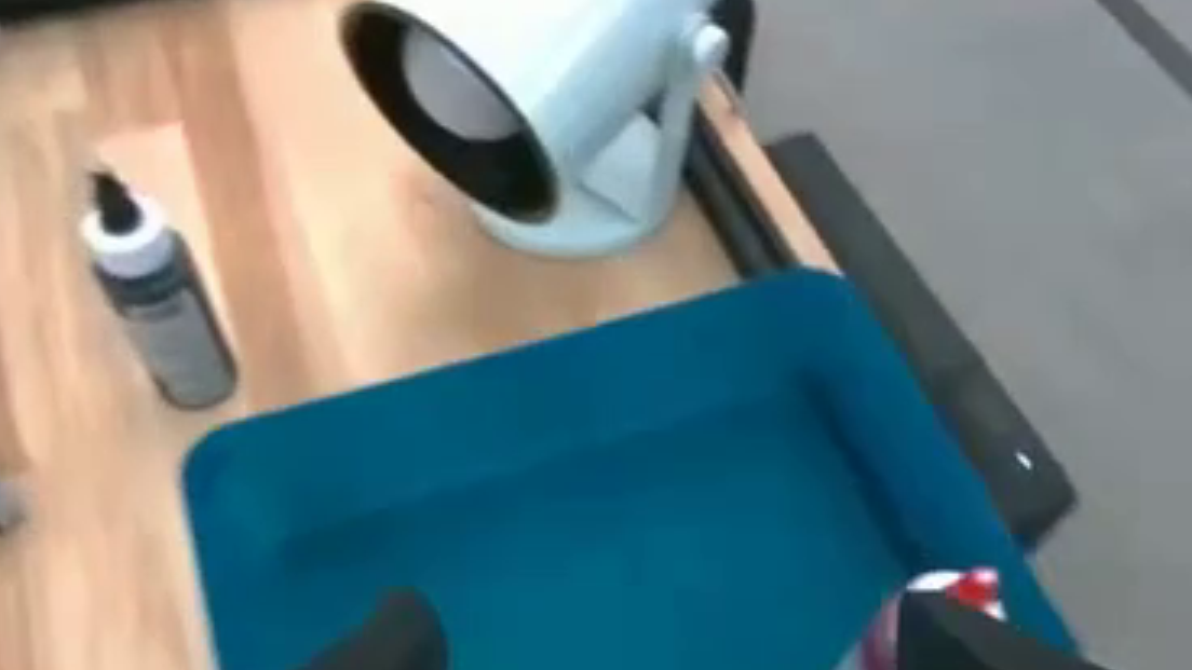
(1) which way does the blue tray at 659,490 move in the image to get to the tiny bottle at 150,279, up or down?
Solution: up
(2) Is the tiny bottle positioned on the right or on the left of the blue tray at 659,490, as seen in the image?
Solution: left
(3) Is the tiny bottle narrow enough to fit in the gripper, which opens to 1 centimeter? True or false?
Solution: False
